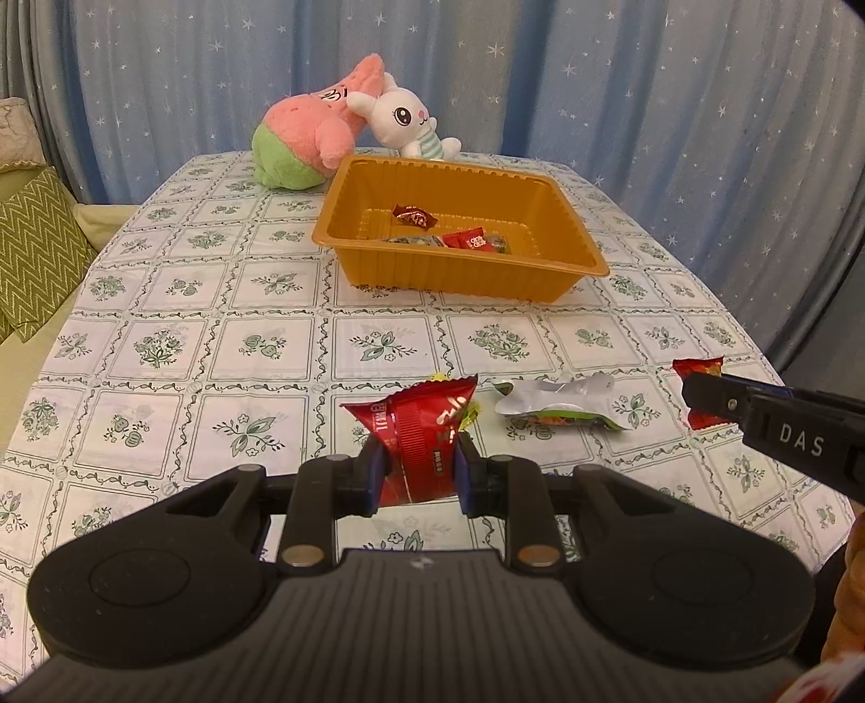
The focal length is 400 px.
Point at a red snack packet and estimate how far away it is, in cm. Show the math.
Position in the image: (419, 433)
Edge pixels: (409, 387), (441, 498)
Span in the image = sqrt((441 - 409)^2 + (498 - 387)^2) = 116 px
Real span: about 4.3 cm
Depth = focal length * real span / span in the image = 400 * 4.3 / 116 = 14.8 cm
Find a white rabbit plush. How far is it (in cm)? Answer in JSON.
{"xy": [406, 122], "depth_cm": 51.0}
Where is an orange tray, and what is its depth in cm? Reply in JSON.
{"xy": [460, 271], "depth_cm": 35.4}
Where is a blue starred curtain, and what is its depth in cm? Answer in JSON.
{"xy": [649, 81], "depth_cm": 65.9}
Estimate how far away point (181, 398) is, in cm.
26.4
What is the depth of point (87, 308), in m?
0.31
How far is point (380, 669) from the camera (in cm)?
3.8
